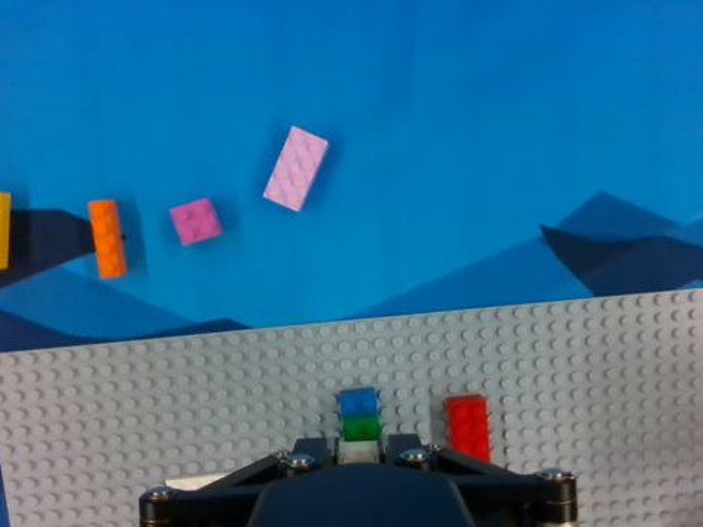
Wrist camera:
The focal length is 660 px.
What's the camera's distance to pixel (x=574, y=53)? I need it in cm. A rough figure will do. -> 29
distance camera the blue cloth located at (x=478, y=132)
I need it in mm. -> 289
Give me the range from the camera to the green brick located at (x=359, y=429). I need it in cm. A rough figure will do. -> 29
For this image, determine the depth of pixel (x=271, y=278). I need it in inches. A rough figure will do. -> 12
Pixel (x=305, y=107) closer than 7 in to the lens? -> Nope
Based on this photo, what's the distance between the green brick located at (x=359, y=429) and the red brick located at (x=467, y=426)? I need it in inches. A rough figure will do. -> 2
